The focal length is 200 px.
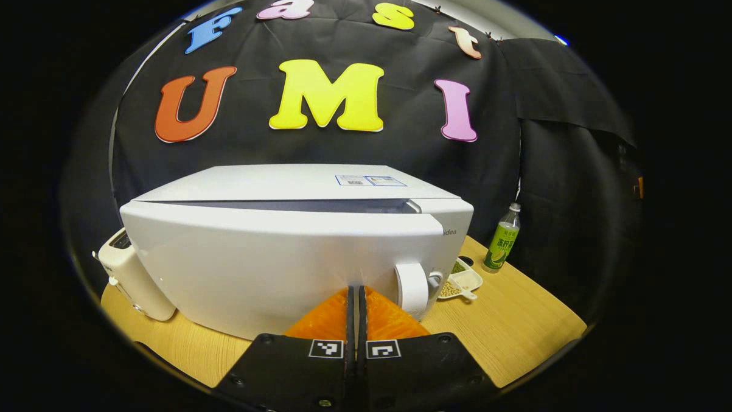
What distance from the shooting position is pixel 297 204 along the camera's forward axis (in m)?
0.153

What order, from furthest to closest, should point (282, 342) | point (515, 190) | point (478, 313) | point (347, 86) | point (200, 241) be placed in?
point (515, 190)
point (347, 86)
point (478, 313)
point (200, 241)
point (282, 342)

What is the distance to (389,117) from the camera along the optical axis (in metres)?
0.562

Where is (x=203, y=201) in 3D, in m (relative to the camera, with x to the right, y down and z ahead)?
(-0.140, -0.005, 0.125)

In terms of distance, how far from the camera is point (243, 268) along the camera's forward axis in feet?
0.381

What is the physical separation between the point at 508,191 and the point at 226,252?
90.8 centimetres

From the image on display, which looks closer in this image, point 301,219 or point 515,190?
point 301,219

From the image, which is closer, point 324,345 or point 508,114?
point 324,345

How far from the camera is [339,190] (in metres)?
0.187

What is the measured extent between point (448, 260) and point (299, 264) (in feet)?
0.525

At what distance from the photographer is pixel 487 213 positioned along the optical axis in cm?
69.6

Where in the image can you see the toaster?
(128,275)

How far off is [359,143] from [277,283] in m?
0.528

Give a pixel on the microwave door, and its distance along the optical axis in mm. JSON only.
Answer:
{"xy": [266, 264], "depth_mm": 119}

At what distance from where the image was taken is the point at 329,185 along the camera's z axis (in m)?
0.200

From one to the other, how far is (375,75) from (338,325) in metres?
0.711

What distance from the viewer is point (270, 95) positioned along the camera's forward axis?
440 millimetres

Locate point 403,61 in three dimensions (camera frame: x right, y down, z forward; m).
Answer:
(0.141, -0.592, 0.509)

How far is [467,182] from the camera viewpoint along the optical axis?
66.0 centimetres
